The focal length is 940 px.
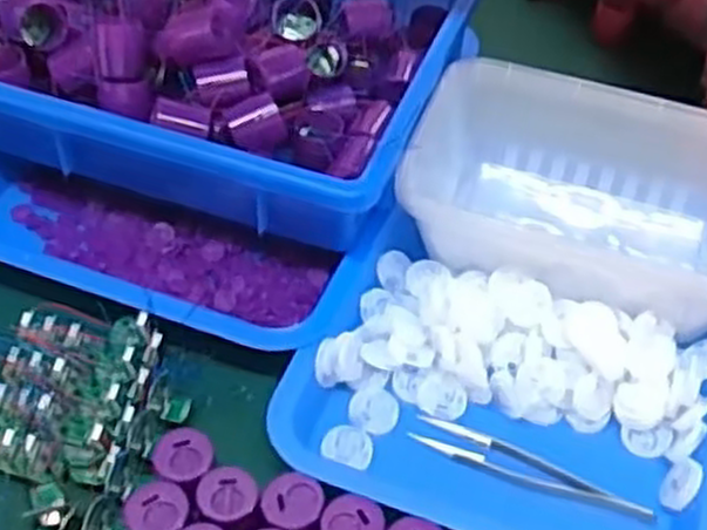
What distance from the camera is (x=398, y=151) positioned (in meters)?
0.516

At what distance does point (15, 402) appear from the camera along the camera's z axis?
18.95 inches

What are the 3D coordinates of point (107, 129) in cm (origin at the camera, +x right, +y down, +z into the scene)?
(-13.8, -7.6, 53.0)

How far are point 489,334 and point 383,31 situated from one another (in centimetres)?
22.3

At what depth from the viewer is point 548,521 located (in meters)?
0.463

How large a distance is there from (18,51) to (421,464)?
33.4 centimetres

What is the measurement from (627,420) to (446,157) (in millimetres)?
204

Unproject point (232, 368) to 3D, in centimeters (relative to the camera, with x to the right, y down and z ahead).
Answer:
(-6.5, 5.6, 50.9)

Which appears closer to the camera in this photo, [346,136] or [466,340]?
[466,340]

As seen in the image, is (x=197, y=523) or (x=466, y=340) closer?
(x=197, y=523)

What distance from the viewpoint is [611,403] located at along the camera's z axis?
0.494m

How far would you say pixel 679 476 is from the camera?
466mm

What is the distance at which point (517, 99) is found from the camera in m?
0.593

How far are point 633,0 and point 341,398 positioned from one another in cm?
42.0

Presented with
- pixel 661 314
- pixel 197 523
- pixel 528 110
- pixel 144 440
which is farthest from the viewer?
pixel 528 110

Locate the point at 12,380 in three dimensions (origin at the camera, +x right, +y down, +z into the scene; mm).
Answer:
(-176, 60, 488)

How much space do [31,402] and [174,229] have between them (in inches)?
5.65

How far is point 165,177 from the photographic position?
1.749 ft

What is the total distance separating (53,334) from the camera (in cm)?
50.9

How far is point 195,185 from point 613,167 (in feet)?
0.871

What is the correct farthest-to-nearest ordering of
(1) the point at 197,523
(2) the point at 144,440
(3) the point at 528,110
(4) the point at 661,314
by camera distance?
(3) the point at 528,110 > (4) the point at 661,314 > (2) the point at 144,440 > (1) the point at 197,523

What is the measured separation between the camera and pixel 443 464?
476 millimetres

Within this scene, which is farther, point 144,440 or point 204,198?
point 204,198
